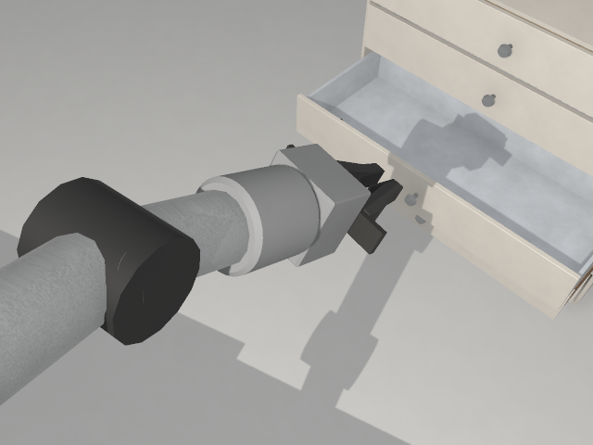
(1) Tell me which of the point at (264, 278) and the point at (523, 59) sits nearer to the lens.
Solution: The point at (523, 59)
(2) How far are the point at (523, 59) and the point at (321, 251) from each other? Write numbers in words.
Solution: One hundred three centimetres
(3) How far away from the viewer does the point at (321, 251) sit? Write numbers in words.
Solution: Forty centimetres
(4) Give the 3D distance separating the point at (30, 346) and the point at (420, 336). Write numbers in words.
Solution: One hundred thirty-eight centimetres
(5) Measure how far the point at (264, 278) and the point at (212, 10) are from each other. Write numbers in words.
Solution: One hundred twenty-one centimetres
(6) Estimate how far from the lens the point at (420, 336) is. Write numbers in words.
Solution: One hundred fifty-two centimetres
